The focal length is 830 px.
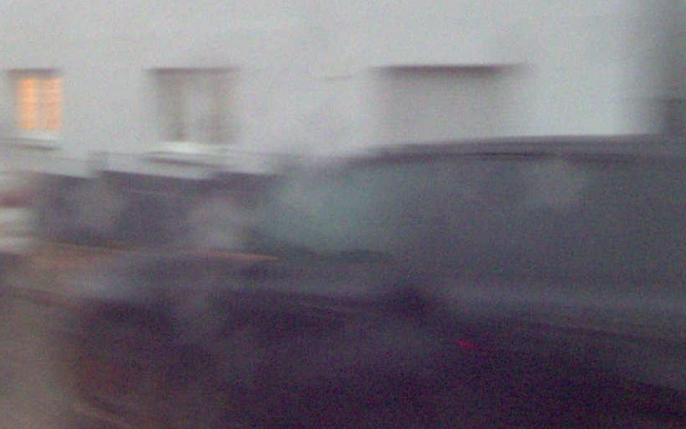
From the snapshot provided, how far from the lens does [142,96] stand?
32.7 feet

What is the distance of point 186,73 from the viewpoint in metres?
9.66

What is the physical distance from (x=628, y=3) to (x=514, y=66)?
1089mm

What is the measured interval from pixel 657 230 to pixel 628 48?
419 centimetres

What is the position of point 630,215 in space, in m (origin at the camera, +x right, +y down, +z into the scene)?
(0.89, -0.01, 2.70)

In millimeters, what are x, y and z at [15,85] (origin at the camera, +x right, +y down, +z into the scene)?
(-4941, -1889, 12023)

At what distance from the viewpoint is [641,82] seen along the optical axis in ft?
21.2

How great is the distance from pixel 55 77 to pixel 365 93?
18.1 ft

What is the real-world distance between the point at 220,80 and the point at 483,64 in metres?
3.39

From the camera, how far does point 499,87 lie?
7.33 metres

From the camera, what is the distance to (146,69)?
389 inches

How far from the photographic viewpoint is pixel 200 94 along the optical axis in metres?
9.63

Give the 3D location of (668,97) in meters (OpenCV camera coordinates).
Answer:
(2.42, -0.87, 6.42)

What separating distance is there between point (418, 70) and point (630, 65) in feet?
6.51

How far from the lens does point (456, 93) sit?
7.57 metres

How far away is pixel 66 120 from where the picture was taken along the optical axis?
11031 millimetres

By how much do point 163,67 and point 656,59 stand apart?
558 centimetres

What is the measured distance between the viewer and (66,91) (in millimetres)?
10936
